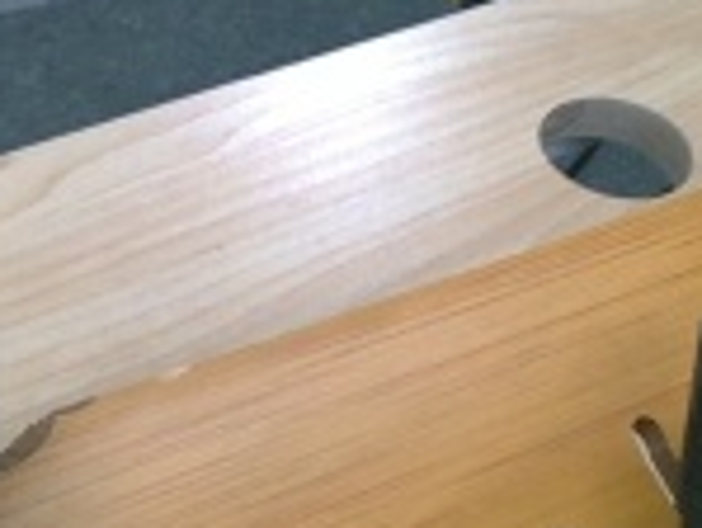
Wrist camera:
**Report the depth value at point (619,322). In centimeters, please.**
10.2 cm

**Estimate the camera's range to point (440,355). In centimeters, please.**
9.5 cm

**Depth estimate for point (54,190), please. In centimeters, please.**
30.9 cm

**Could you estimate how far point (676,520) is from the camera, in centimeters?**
9.3 cm

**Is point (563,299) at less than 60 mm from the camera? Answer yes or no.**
no

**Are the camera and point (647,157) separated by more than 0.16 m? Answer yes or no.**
yes

